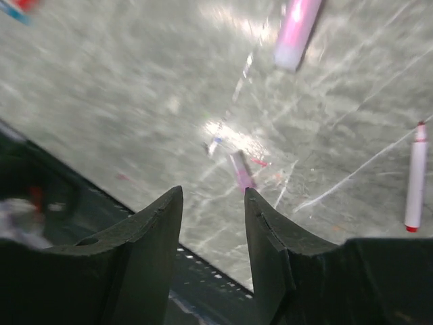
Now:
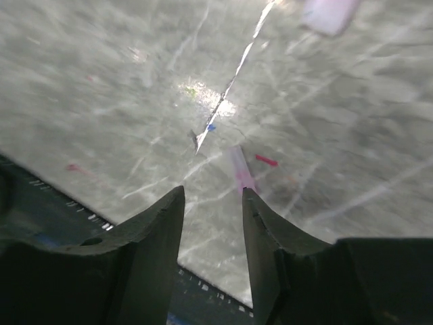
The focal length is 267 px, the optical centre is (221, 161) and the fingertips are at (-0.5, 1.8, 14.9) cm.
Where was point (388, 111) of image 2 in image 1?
[339, 119]
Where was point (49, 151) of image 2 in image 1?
[106, 165]
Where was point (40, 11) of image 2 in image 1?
[108, 70]
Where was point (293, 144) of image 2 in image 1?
[276, 148]
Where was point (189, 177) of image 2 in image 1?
[204, 179]
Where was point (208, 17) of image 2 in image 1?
[213, 66]
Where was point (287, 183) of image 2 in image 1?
[275, 179]
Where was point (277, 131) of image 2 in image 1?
[264, 139]
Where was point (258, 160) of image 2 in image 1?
[252, 162]
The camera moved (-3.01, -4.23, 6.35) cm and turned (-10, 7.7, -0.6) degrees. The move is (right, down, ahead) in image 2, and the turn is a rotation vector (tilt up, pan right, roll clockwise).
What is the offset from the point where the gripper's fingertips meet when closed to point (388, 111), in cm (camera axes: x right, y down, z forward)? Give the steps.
Same point in image 1: (339, 119)
Lens distortion: small
Corrected for the turn = (339, 119) rotated by (10, -7.7, 0.6) degrees = (303, 74)
Disparity in x = 303 - 388 = -85 px
Pixels from centre = 303 - 221 = 82 px
Depth = (focal length * move right - pixels from centre * move ahead) / disparity = (267 * (-3.01) - 82 * 6.35) / (-85) = (-803.67 - 520.7) / (-85) = -1324.37 / (-85) = 15.6 cm
Right of the camera = (x - centre x) * depth / focal length = (388 - 221) * 15.6 / 267 = 9.8 cm
Down from the camera = (y - centre y) * depth / focal length = (111 - 161) * 15.6 / 267 = -2.9 cm
From the fingertips = (right, down, depth) - fingertips = (9.8, -2.9, 15.6) - (-0.5, 1.8, 14.9) = (10.3, -4.7, 0.7) cm
Between the fingers? no
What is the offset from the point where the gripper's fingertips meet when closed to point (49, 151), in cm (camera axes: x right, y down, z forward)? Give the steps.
Same point in image 1: (106, 165)
Lens distortion: small
Corrected for the turn = (106, 165) rotated by (10, -7.7, 0.6) degrees = (59, 115)
Disparity in y = 115 - 151 = -36 px
Pixels from centre = 115 - 161 = -46 px
Depth = (focal length * move down - pixels from centre * move ahead) / disparity = (267 * (-4.23) - (-46) * 6.35) / (-36) = (-1129.41 - (-292.1)) / (-36) = -837.31 / (-36) = 23.3 cm
Right of the camera: about -15.2 cm
Down from the camera: about -0.9 cm
From the fingertips = (right, down, depth) - fingertips = (-15.2, -0.9, 23.3) - (-0.5, 1.8, 14.9) = (-14.7, -2.7, 8.4) cm
Between the fingers? no
